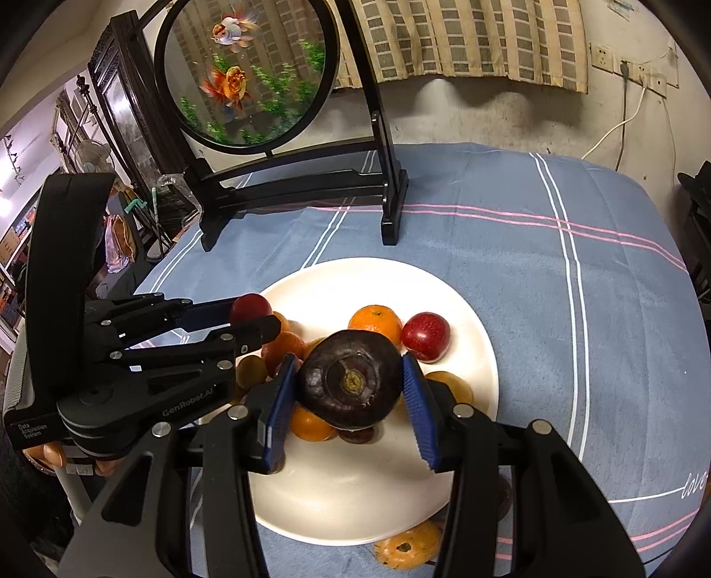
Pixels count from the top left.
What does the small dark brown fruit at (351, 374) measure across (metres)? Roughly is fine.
Approximately 0.04 meters.
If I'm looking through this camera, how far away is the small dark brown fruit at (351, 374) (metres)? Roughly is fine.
Approximately 0.11 meters.
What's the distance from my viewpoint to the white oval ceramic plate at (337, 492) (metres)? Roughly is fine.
Approximately 0.17 meters.
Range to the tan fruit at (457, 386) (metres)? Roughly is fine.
Approximately 0.17 meters.
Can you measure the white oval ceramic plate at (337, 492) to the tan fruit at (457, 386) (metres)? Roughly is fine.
Approximately 0.12 meters.
